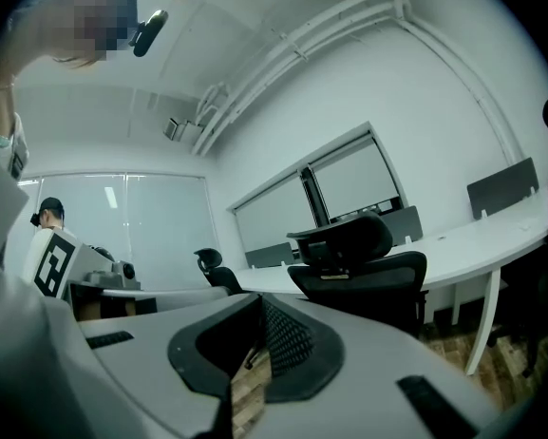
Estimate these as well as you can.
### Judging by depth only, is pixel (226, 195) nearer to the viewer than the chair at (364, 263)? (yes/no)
No.

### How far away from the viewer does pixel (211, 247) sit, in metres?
1.904

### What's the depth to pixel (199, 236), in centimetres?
183.3

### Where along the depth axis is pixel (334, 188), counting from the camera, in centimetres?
137.8

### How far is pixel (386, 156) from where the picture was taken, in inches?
38.9

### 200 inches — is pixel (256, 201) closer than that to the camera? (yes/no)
Yes.

